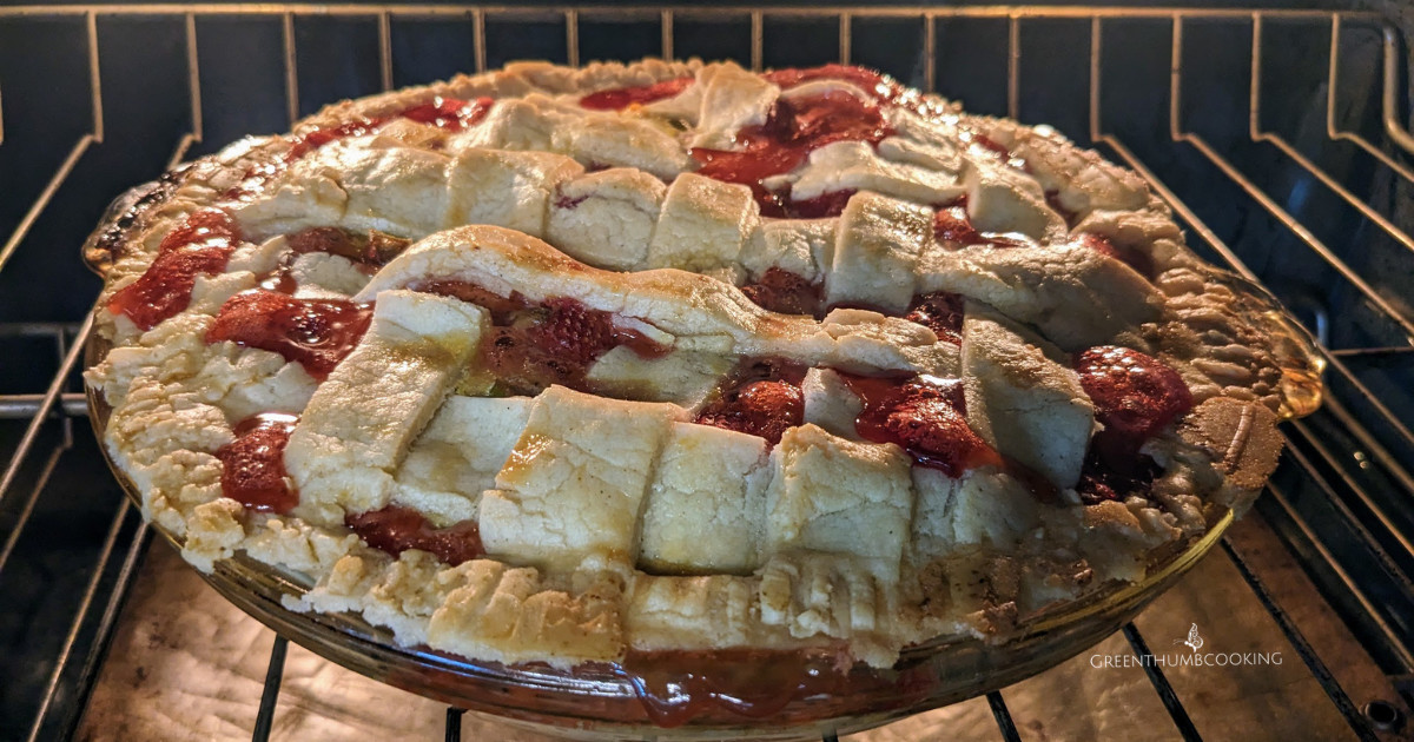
End to end, the pie at (680, 366) spans about 9.4 inches.
The depth of the pie at (680, 366) is 9.4 inches.
